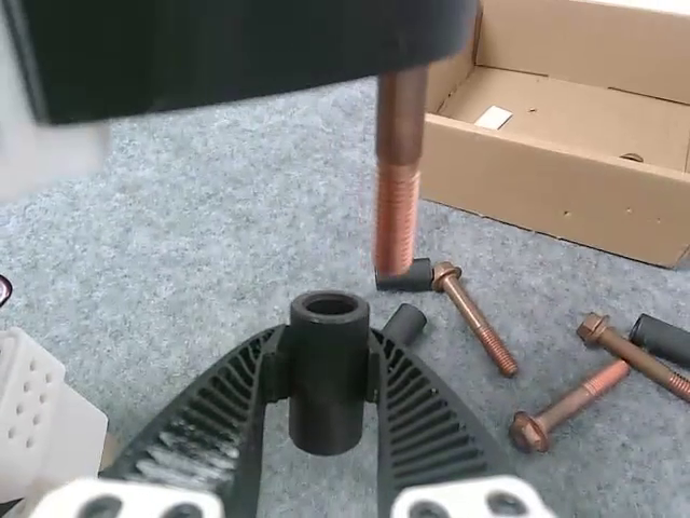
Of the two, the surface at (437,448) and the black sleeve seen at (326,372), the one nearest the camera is the surface at (437,448).
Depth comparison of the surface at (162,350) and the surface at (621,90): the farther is the surface at (621,90).
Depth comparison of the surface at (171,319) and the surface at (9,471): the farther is the surface at (171,319).
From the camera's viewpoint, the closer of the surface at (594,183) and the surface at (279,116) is the surface at (594,183).
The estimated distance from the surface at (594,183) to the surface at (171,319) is 10.2 inches.
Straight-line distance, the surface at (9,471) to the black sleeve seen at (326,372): 4.7 inches.
